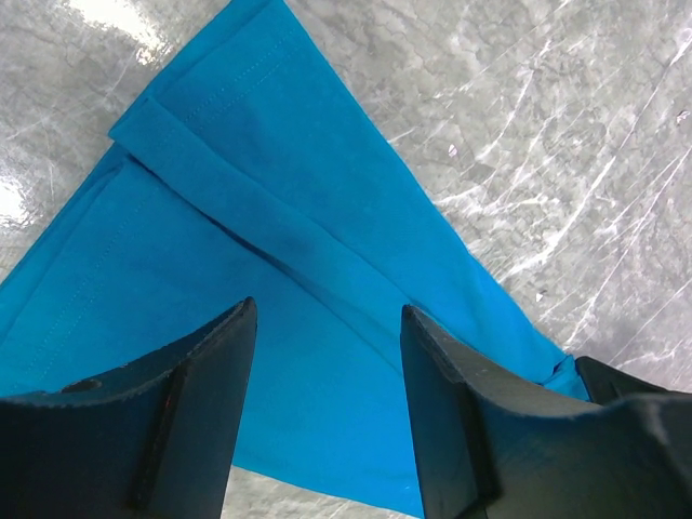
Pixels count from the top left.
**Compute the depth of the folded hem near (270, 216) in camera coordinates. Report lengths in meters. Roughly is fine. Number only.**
0.22

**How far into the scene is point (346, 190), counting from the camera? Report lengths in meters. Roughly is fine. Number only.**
0.23

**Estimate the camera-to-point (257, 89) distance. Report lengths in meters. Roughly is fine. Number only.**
0.19

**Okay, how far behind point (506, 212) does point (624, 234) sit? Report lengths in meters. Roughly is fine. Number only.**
0.09

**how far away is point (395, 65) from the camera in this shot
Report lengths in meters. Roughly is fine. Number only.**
0.22

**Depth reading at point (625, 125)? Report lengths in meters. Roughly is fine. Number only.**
0.33

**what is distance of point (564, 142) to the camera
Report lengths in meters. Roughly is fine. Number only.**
0.30

